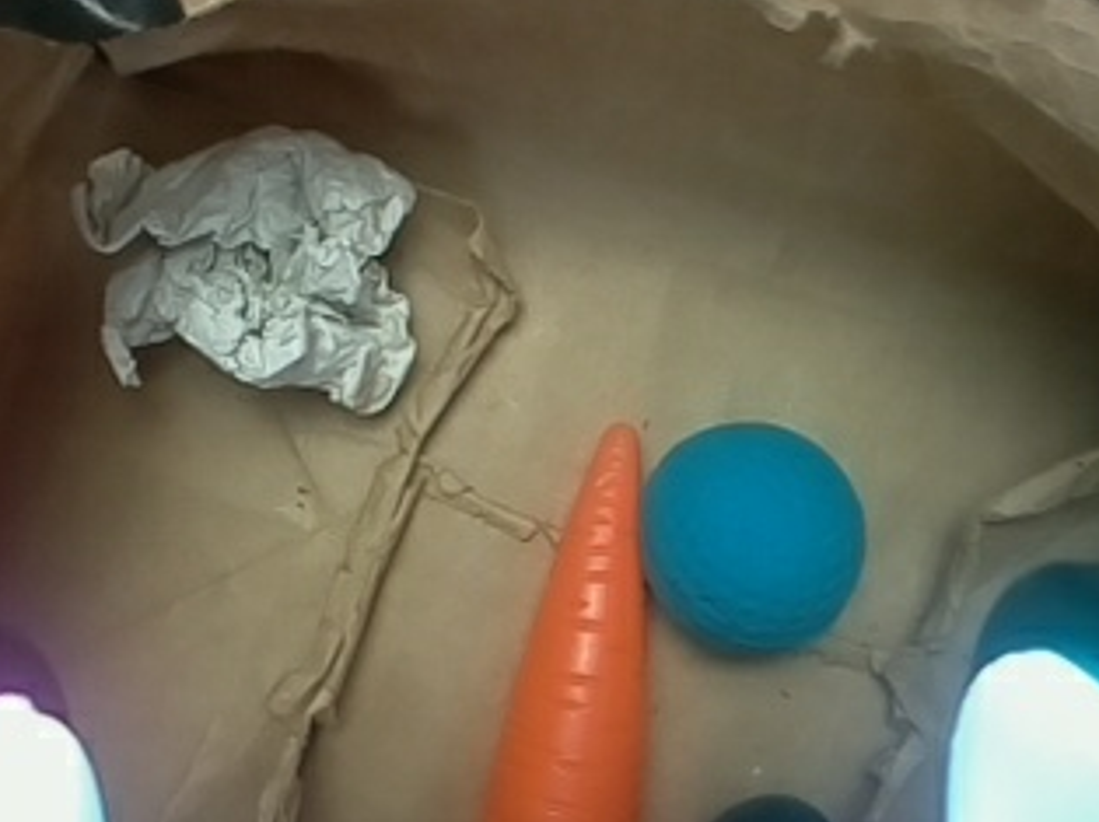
From the middle of the image, which direction, right or left, should a sideways sweep go so that it reaches the border having never met the white paper at (271, 229)?
Right.
If the photo were rotated a quarter turn clockwise, would the blue ball end up nearer the top or bottom?
Bottom.
